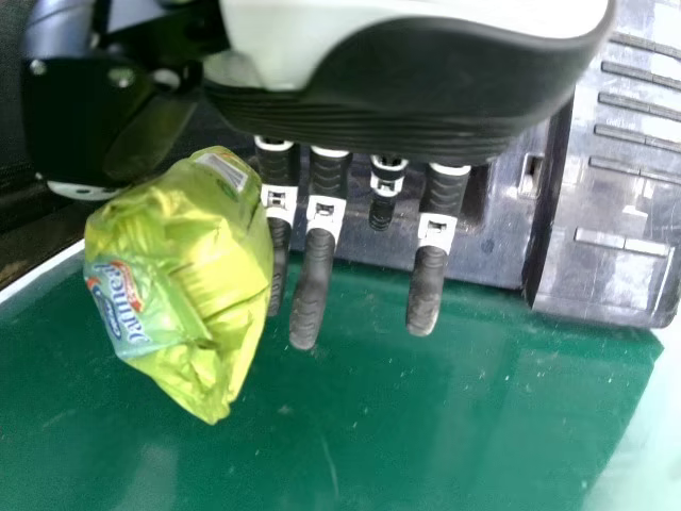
<question>At what distance from the camera does the spot at (x=494, y=232) appear?</question>
<answer>9.6 inches</answer>
<question>closer to camera: the spot at (x=463, y=262) or the spot at (x=262, y=369)?</question>
<answer>the spot at (x=262, y=369)</answer>
<question>Find the depth of the spot at (x=311, y=389).</question>
<answer>6.4 inches</answer>
